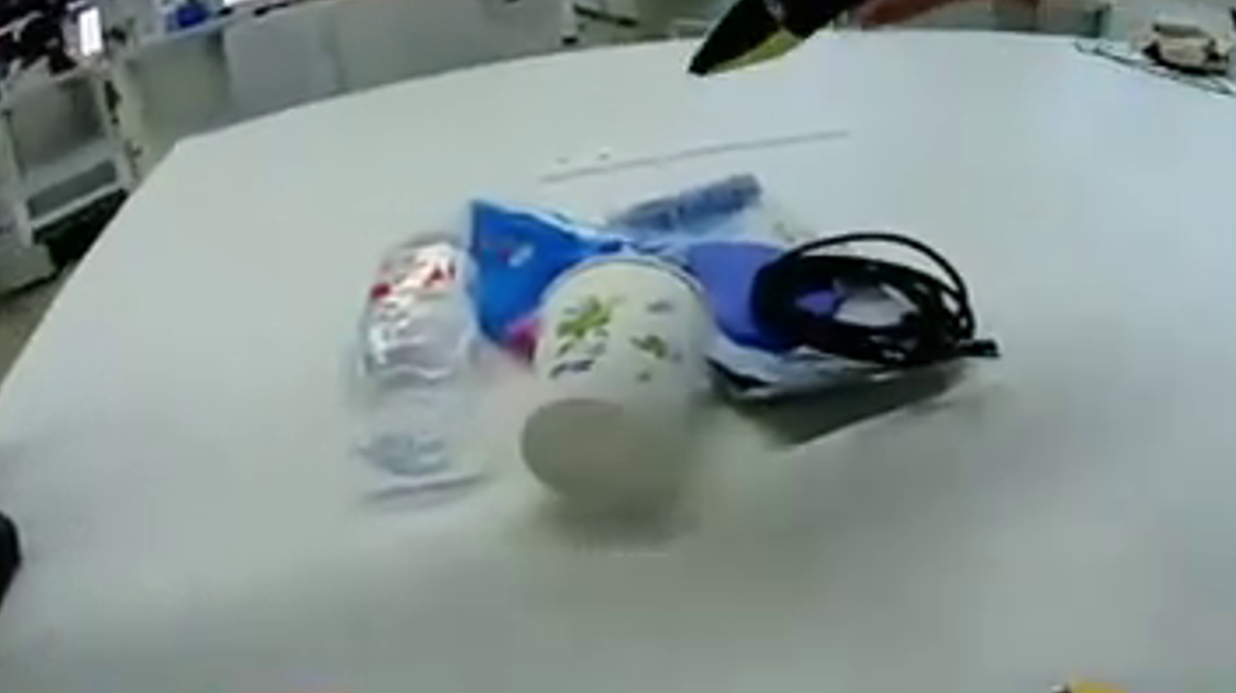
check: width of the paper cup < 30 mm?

no

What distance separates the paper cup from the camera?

249 mm

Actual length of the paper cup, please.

100 mm

